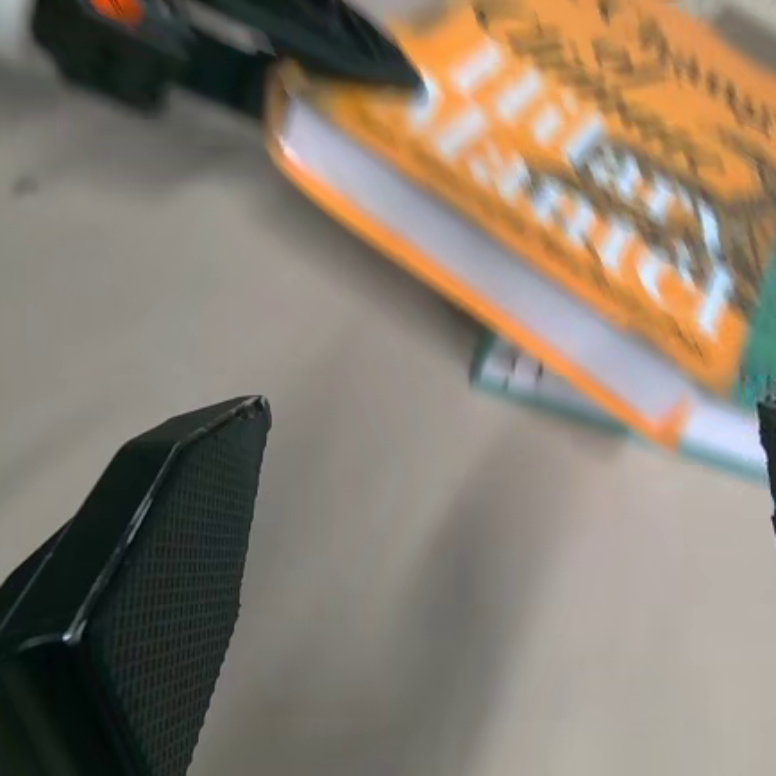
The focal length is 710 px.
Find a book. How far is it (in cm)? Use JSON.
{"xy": [589, 167], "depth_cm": 24.1}
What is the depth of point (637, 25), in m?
0.324
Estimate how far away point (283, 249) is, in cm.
25.7
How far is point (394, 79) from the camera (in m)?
0.227
